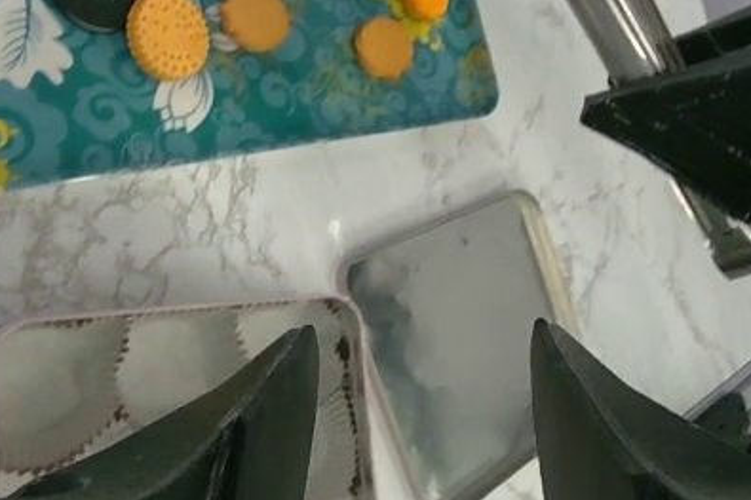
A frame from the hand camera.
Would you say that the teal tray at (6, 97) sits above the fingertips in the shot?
yes

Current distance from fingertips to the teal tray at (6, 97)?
12.2in

